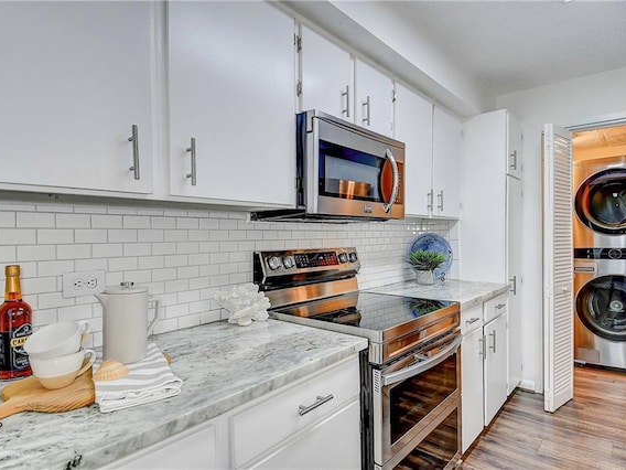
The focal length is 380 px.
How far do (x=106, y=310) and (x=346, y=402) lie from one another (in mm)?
821

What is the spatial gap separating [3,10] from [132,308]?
2.52 feet

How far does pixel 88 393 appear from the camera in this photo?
88cm

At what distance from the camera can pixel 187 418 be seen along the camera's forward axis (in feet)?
2.68

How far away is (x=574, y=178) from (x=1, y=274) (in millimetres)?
4514

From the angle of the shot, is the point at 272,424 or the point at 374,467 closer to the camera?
the point at 272,424

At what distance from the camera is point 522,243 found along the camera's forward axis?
3.27 m

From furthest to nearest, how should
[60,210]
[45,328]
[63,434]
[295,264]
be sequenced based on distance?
[295,264] → [60,210] → [45,328] → [63,434]

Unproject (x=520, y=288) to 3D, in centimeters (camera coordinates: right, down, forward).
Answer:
(171, 44, 320)

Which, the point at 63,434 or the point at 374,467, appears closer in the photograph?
the point at 63,434

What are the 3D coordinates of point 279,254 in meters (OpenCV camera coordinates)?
(-0.17, 0.09, 1.88)

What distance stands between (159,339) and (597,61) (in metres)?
3.36

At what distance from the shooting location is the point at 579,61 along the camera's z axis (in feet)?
9.11

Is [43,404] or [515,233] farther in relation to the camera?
[515,233]

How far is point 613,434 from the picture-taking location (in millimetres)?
2430

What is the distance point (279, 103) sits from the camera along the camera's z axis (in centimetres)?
149

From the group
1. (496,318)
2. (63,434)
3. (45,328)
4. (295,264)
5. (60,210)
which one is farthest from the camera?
(496,318)

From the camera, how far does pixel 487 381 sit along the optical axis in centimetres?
239

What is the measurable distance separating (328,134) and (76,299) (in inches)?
43.7

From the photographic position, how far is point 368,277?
2.55 meters

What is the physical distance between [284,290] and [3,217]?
1124 millimetres

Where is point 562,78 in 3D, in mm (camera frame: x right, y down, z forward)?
(1982, -1240, 3093)

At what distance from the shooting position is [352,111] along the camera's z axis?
186cm
